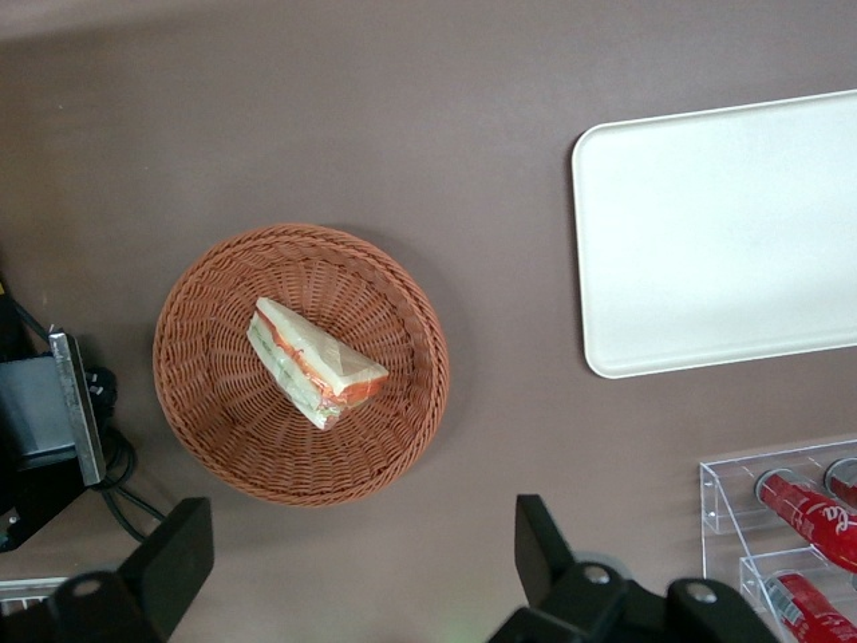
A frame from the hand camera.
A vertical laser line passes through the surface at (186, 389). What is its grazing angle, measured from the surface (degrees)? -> 27
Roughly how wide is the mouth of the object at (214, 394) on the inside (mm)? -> 273
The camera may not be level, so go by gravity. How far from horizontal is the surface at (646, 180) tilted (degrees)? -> 0
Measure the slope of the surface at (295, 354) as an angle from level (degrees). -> 41
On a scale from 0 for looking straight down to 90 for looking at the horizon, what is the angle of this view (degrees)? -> 13
